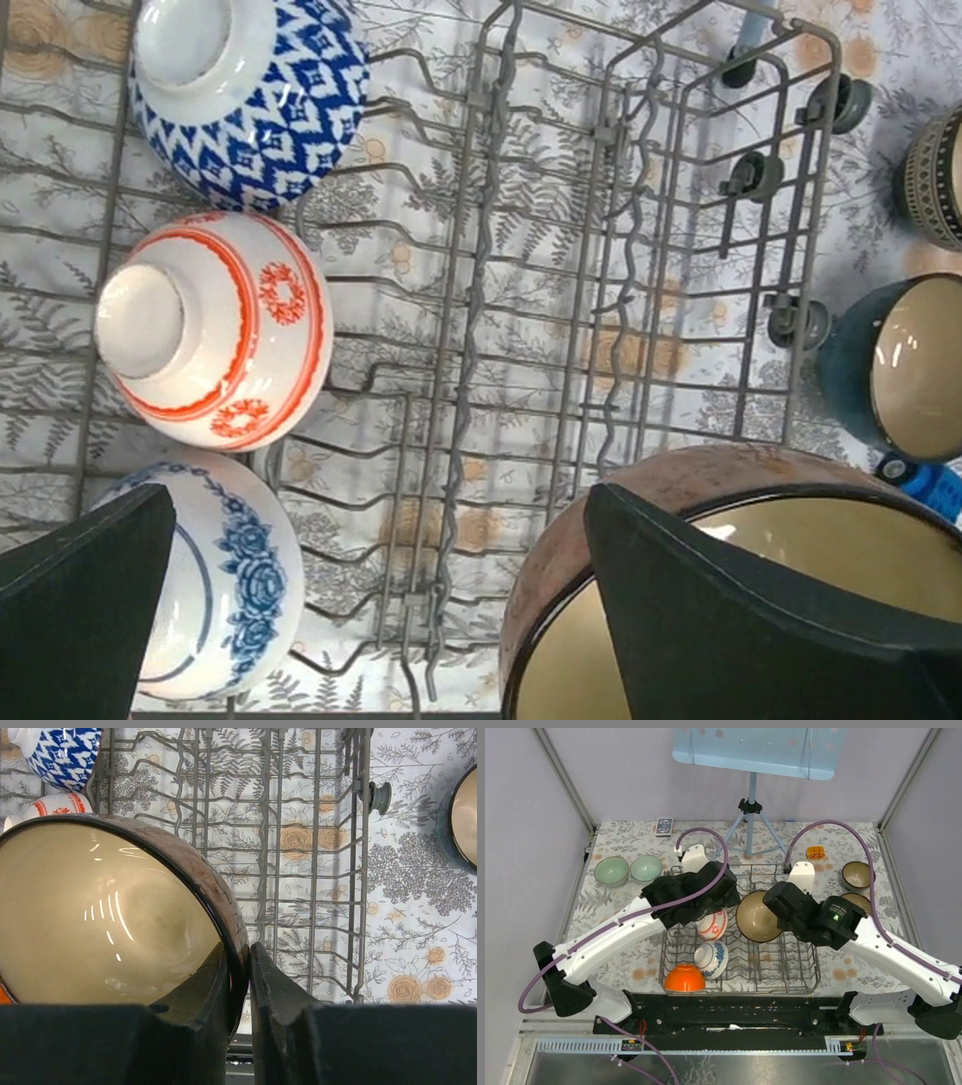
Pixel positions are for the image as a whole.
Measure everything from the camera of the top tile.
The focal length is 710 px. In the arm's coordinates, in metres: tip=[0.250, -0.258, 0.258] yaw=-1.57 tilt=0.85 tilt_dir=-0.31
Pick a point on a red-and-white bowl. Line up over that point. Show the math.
Red-and-white bowl: at (217, 327)
Going straight down, the gripper lands at: (260, 419)
Error right in the image ≈ -0.019 m
Error up in the image ≈ 0.038 m
Image right, in the arm's axes = (cos(yaw), sin(yaw)) = (cos(-1.57), sin(-1.57)) = (0.001, -1.000)
Image up, in the arm's axes = (-sin(yaw), cos(yaw)) = (1.000, 0.001)
Move = error right * image right + error up * image up = -0.019 * (0.001, -1.000) + 0.038 * (1.000, 0.001) = (0.038, 0.019) m
Goal = tip + move = (0.250, -0.258) + (0.038, 0.019) = (0.288, -0.239) m
Length of the move = sqrt(0.038^2 + 0.019^2) = 0.042 m
Lined up before moving (within 0.02 m)? 0.042 >= 0.02, so no
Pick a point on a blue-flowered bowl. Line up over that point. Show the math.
Blue-flowered bowl: at (220, 575)
Going straight down, the gripper lands at: (260, 419)
Error right in the image ≈ -0.020 m
Error up in the image ≈ -0.062 m
Image right, in the arm's axes = (cos(yaw), sin(yaw)) = (cos(-1.57), sin(-1.57)) = (0.001, -1.000)
Image up, in the arm's axes = (-sin(yaw), cos(yaw)) = (1.000, 0.001)
Move = error right * image right + error up * image up = -0.020 * (0.001, -1.000) + (-0.062) * (1.000, 0.001) = (-0.062, 0.020) m
Goal = tip + move = (0.250, -0.258) + (-0.062, 0.020) = (0.188, -0.238) m
Length of the move = sqrt((-0.062)^2 + 0.020^2) = 0.065 m
Lined up before moving (within 0.02 m)? 0.065 >= 0.02, so no
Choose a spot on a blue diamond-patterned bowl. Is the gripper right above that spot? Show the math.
Blue diamond-patterned bowl: at (253, 92)
Going straight down, the gripper lands at: (260, 419)
Error right in the image ≈ -0.003 m
Error up in the image ≈ 0.133 m
Image right, in the arm's axes = (cos(yaw), sin(yaw)) = (cos(-1.57), sin(-1.57)) = (0.001, -1.000)
Image up, in the arm's axes = (-sin(yaw), cos(yaw)) = (1.000, 0.001)
Move = error right * image right + error up * image up = -0.003 * (0.001, -1.000) + 0.133 * (1.000, 0.001) = (0.133, 0.003) m
Goal = tip + move = (0.250, -0.258) + (0.133, 0.003) = (0.383, -0.255) m
Length of the move = sqrt(0.133^2 + 0.003^2) = 0.133 m
Lined up (within 0.02 m)? 0.133 >= 0.02, so no
